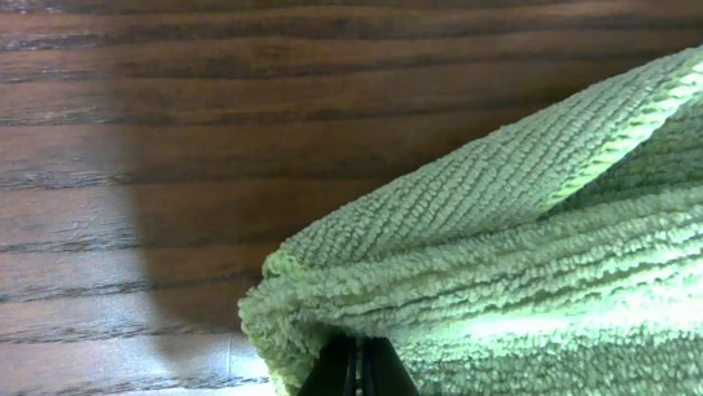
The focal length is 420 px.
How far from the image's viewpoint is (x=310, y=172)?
0.080 metres

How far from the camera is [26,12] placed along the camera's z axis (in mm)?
65

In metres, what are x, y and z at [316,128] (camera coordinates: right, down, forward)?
(-0.006, -0.013, 0.078)

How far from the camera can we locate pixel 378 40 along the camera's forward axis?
0.075 meters

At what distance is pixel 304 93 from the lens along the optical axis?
7.6 cm

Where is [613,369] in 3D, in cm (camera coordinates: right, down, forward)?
(5.4, 3.6, 8.5)

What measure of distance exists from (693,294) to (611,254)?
0.069ft

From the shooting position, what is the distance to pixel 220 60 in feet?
0.236

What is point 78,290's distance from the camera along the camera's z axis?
0.080m

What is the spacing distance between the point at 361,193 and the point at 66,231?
0.054m

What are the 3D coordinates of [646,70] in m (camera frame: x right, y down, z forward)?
(0.053, -0.023, 0.075)

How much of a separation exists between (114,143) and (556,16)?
83mm

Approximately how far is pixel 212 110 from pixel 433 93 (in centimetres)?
4.0

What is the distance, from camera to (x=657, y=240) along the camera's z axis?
0.077 m

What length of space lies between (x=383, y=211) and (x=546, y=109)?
0.037 metres

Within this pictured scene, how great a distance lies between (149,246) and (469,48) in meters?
0.071

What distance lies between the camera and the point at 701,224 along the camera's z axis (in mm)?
77

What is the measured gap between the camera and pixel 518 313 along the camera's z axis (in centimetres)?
7.8
